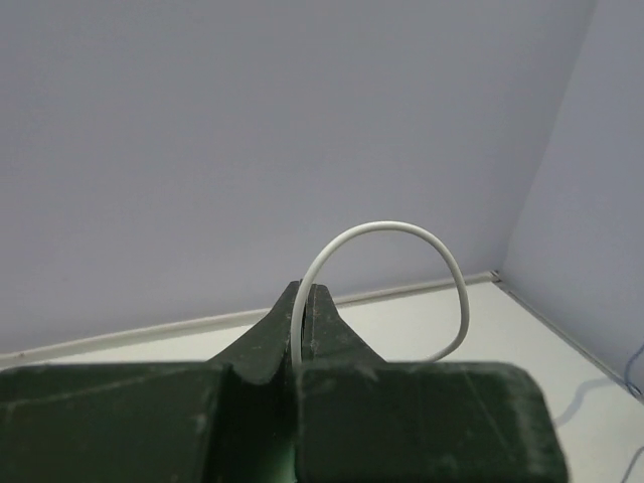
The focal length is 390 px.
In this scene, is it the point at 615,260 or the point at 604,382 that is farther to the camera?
the point at 615,260

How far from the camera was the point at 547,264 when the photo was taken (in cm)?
90.3

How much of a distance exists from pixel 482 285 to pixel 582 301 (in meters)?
0.209

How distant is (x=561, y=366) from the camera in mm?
740

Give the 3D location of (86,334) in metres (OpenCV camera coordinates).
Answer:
(-0.428, 0.157, 0.699)

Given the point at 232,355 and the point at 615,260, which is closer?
the point at 232,355

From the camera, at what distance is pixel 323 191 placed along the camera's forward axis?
72.1 centimetres

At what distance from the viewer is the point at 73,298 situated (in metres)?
0.655

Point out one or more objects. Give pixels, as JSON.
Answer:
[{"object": "white cable", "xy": [403, 229]}]

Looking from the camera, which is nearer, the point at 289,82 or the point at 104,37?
the point at 104,37

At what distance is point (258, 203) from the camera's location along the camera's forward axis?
68.7 centimetres

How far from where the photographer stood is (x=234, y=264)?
2.409 feet

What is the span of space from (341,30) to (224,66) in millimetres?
184

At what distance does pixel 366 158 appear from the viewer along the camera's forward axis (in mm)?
719

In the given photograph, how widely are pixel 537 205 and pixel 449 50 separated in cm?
44.1

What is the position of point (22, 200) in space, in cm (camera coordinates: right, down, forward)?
(-42.5, -6.5, 54.7)

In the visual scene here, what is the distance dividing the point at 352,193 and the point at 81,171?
0.444 metres

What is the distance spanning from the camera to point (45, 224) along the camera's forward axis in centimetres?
57.6
